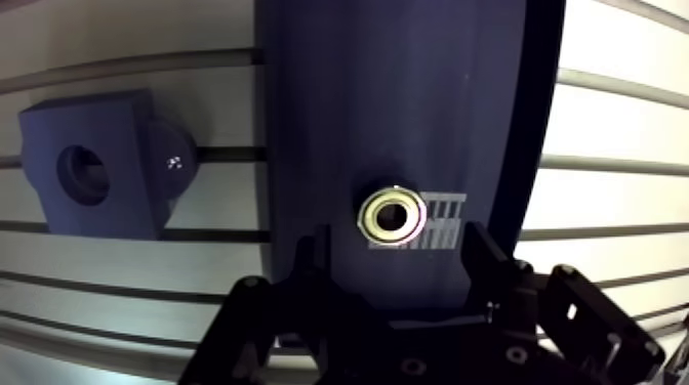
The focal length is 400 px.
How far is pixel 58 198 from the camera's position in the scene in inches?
7.03

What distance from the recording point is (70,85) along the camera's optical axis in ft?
0.575

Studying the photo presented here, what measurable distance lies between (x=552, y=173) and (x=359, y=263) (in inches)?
4.92

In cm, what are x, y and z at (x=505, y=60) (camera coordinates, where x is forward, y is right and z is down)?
(16.7, 8.4, -6.5)

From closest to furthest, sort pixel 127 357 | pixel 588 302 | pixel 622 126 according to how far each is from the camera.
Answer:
pixel 588 302
pixel 622 126
pixel 127 357

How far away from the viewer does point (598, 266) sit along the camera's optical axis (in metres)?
0.237

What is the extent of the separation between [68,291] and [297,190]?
0.662ft

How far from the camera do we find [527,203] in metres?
0.176

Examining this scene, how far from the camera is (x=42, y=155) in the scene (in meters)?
0.167

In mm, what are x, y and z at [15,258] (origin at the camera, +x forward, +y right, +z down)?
(231, -243, 48)

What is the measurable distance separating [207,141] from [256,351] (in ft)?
0.392

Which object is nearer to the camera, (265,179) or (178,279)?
(265,179)

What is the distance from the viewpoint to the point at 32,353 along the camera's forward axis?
0.266 meters

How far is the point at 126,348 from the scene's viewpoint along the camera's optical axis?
10.71 inches

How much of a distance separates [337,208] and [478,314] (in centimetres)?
11.2

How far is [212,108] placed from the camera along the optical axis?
0.606 feet

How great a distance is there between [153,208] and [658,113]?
1.006 ft

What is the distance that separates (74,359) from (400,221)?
11.67 inches

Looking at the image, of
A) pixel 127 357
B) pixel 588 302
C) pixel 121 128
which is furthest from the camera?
pixel 127 357

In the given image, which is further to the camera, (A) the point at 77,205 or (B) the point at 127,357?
(B) the point at 127,357

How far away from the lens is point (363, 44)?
0.166 m

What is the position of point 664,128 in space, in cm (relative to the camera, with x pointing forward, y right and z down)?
(18.7, 22.1, -4.5)
